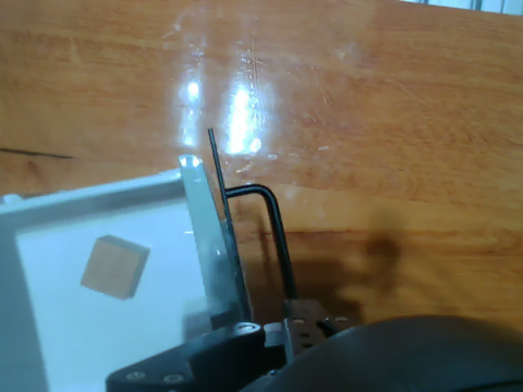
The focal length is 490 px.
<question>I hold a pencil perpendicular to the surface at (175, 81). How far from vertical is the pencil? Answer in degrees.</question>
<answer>roughly 0°</answer>
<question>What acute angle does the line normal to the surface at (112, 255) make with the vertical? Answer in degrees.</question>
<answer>roughly 5°</answer>
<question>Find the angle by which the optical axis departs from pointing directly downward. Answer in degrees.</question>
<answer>roughly 3°</answer>
